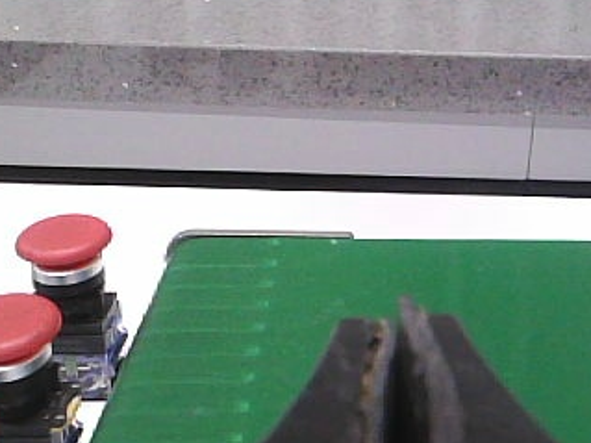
What's the camera's distance to the spot at (293, 34) in mm?

Approx. 576 millimetres.

Please report how much more distance separates the camera from the spot at (88, 262) than from the spot at (286, 343). Give it in mm.

Approx. 60 millimetres.

Give me the depth of the spot at (377, 36). Give it in mm.

Approx. 571 millimetres.

